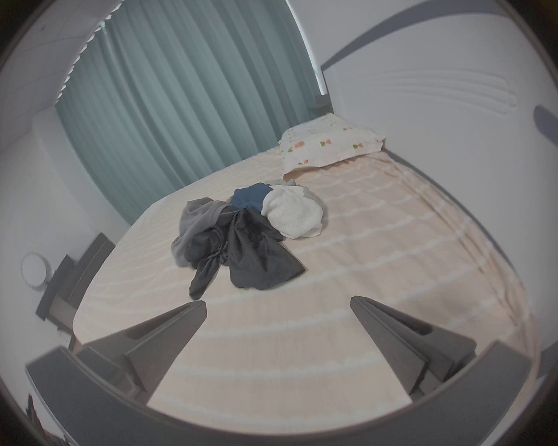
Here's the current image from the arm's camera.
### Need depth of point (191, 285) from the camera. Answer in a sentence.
The depth is 0.357 m.

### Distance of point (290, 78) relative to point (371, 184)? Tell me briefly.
1.288 m

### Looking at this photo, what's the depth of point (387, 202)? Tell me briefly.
Roughly 0.360 m.

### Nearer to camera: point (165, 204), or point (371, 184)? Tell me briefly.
Point (371, 184), by the look of it.

